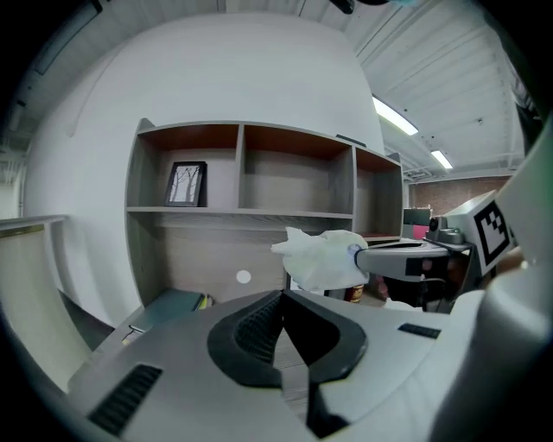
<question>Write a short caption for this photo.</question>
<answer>Robot arm holding crumpled pale material by a shelf</answer>
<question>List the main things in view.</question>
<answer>Gripper, shelf unit, framed picture, robot arm, crumpled pale cloth or bag, ceiling lights</answer>
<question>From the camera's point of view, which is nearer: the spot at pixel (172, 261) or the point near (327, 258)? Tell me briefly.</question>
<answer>The closer one is the point near (327, 258).</answer>
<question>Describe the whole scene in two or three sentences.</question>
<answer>A fisheye view looks past a dark two-fingered gripper toward a grey wooden shelf unit against a white wall. A framed picture of bare trees stands in the left compartment, and a white robot arm on the right holds a crumpled pale cloth or bag in front of the shelf. Ceiling lights and a brick wall are visible in the background on the right.</answer>
